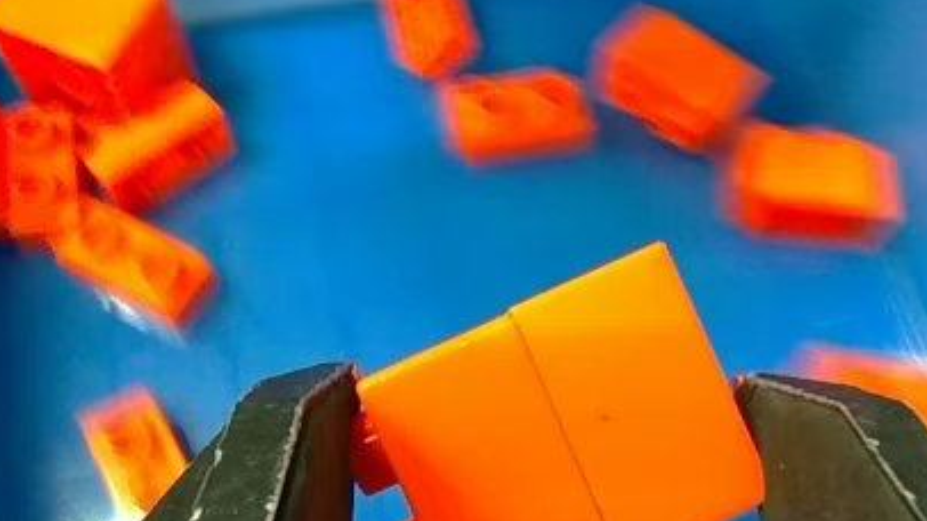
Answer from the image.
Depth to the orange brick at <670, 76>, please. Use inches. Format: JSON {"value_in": 8.3}
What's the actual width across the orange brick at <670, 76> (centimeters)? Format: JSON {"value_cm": 2.5}
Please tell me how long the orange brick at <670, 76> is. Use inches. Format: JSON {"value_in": 1.5}
